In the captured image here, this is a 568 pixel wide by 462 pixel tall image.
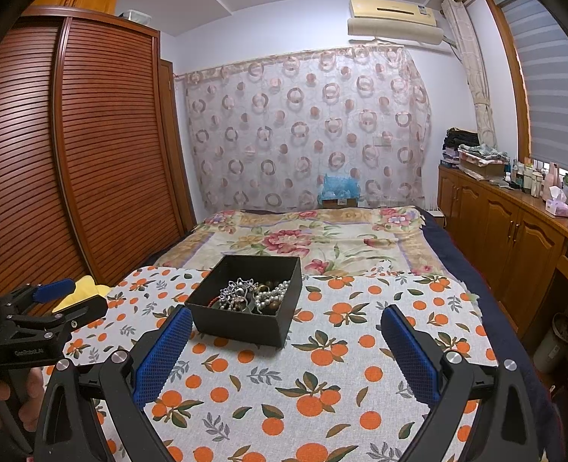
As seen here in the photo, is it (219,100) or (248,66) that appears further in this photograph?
(219,100)

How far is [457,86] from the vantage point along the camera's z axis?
1.394 meters

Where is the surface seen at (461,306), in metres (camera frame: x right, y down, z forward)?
(0.262, 0.107, 0.256)

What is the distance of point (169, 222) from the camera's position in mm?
1289

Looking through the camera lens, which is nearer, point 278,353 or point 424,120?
point 278,353

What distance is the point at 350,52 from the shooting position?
155.4cm

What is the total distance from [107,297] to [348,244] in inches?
38.44

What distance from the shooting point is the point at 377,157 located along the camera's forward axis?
1893 millimetres

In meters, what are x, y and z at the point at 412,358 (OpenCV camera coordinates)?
(0.050, 0.049, 0.071)

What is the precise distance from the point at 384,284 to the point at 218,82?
2.303m

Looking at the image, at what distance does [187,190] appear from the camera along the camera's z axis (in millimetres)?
2237

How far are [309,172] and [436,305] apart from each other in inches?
75.83

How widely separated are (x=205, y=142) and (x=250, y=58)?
96.3cm

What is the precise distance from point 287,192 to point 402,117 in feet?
4.244

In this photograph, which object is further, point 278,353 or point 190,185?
point 190,185

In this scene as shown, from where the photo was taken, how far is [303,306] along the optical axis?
12.77 inches

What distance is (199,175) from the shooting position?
227.5 centimetres

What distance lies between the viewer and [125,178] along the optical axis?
0.937m

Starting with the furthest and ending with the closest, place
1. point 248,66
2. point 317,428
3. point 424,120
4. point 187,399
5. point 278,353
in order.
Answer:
point 248,66 → point 424,120 → point 278,353 → point 187,399 → point 317,428

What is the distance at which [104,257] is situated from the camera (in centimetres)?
79.7

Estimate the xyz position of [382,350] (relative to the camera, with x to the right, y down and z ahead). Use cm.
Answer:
(11.6, 13.9, 23.0)

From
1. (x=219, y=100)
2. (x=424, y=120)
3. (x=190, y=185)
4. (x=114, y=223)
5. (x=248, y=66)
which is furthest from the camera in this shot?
(x=190, y=185)

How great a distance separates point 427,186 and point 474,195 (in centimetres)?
66.7
